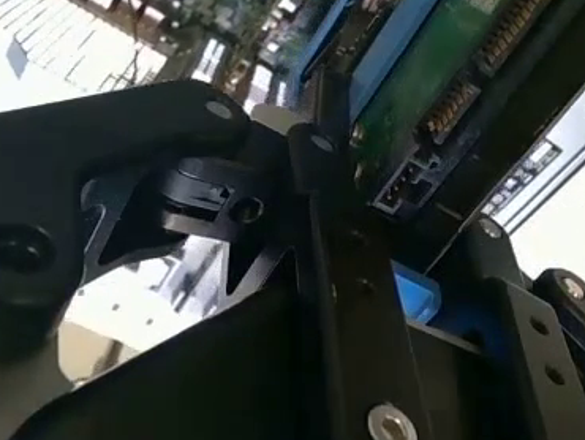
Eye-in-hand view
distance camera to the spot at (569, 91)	10 cm
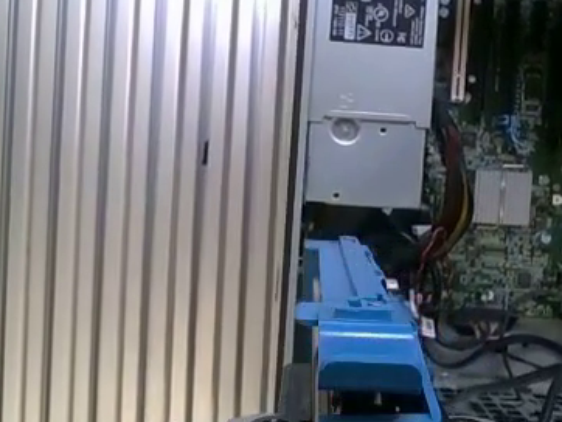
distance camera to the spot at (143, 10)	49 cm
